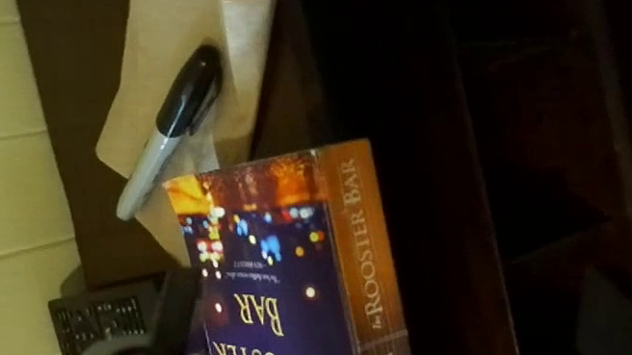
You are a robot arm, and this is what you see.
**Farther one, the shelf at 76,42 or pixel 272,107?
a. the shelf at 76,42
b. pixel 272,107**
a

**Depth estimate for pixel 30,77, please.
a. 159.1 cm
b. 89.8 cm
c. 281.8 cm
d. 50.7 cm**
d

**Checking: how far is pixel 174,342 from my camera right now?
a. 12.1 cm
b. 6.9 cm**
a

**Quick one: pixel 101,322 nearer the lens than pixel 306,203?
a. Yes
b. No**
b

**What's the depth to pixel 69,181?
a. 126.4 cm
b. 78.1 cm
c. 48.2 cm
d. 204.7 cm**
c

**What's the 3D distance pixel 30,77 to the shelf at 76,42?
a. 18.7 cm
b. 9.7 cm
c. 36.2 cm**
b

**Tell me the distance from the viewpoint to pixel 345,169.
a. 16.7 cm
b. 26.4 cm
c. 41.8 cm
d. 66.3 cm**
b

